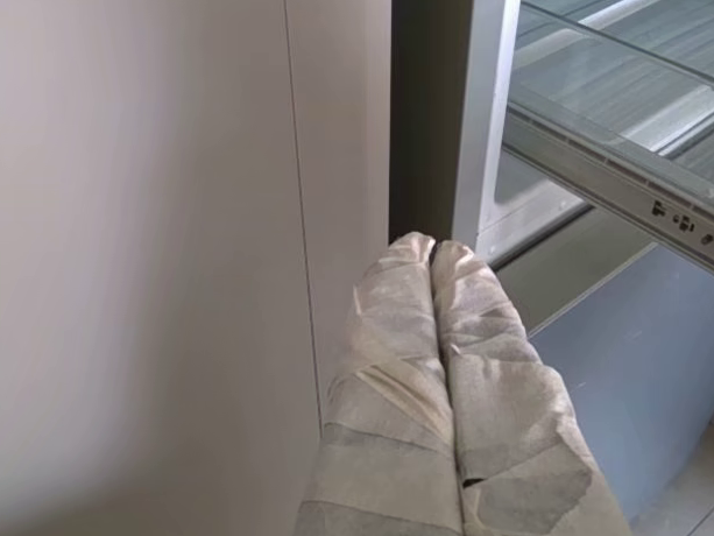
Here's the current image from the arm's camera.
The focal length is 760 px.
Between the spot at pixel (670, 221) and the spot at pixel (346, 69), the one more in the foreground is the spot at pixel (346, 69).
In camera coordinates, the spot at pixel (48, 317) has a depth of 32.3 centimetres.
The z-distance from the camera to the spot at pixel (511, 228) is 52.3 centimetres.
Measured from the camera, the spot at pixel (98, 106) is 29.3 centimetres away.
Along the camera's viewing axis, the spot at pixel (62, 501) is 38.2 centimetres out.
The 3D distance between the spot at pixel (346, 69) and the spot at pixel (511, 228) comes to 20.3 centimetres.
